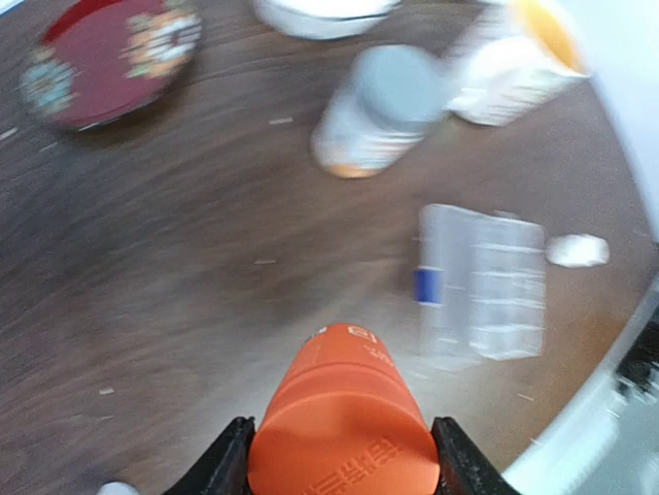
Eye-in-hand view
**Question:** Which sits further from the lens, pixel (607, 392) or pixel (378, 301)? Tell me briefly.
**Answer:** Farther: pixel (607, 392)

**Question:** How far is pixel (412, 207) away from pixel (625, 372)? Tell me briefly.
**Answer:** Around 0.401 metres.

**Question:** From where the camera stands, is pixel (625, 372) or pixel (556, 44) closer? Answer in a sentence.
**Answer:** Pixel (556, 44) sits closer.

**Question:** depth check: pixel (469, 384) beyond pixel (575, 74)? (Y/N)
**Answer:** Y

**Question:** What's the as-the-crow-flies distance from pixel (575, 74) to pixel (378, 301)? Tell me briefly.
**Answer:** Looks like 0.243 metres.

**Question:** How far off is pixel (412, 207) from whoever took this picture? Tell me briefly.
**Answer:** About 0.282 metres.

